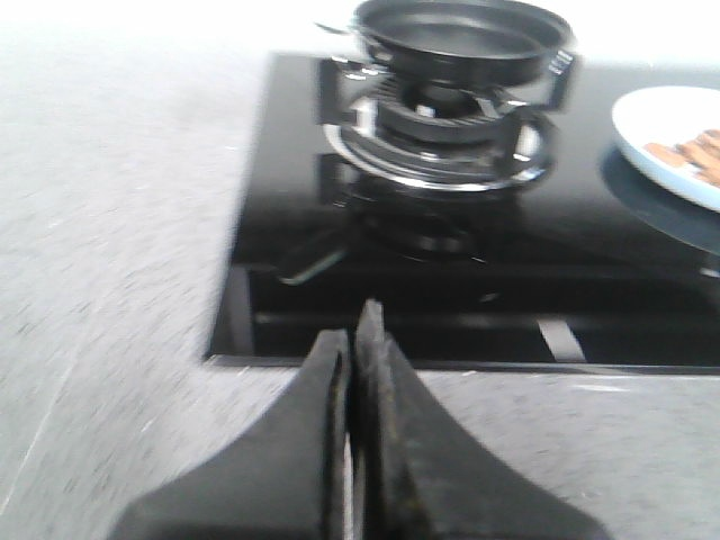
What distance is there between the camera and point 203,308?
287 mm

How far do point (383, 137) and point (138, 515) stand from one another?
0.375 m

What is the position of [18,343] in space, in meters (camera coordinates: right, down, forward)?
(-0.162, 0.047, 0.264)

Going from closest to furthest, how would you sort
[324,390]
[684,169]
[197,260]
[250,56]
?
[324,390] → [197,260] → [684,169] → [250,56]

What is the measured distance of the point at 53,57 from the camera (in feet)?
1.801

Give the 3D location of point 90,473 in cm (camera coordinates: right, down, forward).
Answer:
(-10.4, 8.7, 21.3)

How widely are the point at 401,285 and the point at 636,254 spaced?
0.495 ft

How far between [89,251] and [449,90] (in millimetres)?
261

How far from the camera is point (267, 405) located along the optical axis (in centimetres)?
24.2

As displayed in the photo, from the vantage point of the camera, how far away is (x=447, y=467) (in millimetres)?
69

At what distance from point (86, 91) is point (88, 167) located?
13.8cm

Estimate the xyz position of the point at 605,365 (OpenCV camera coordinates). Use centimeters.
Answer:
(11.9, 5.8, 27.0)

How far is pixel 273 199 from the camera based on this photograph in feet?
1.206

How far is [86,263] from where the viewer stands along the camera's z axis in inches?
12.24

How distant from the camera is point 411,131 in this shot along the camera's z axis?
39.7 cm

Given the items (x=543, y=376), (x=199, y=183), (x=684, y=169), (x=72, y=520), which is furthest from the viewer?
(x=684, y=169)

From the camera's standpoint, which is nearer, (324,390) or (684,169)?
(324,390)

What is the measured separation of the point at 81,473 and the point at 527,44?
1.313 ft

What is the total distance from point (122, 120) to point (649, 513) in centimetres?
43.7

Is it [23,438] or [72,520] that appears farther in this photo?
[23,438]

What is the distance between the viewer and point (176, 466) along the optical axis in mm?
217

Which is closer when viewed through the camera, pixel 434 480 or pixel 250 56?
pixel 434 480

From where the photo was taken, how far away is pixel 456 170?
1.240ft
